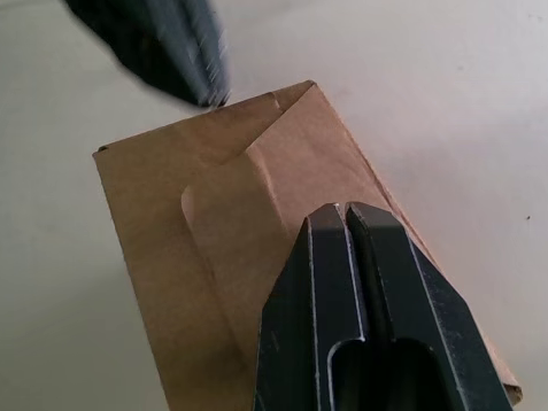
camera range to the spot at (223, 147) (cm) = 13
camera range to the spot at (169, 336) (cm) = 10
camera range to the spot at (86, 16) (cm) = 12
camera range to the spot at (180, 175) (cm) = 12
camera range to the spot at (395, 83) (cm) = 19
camera range to the spot at (493, 83) (cm) = 19
the spot at (291, 264) camera depth (cm) = 7
point-to-point distance the spot at (169, 336)–the spot at (180, 175) (cm) = 4
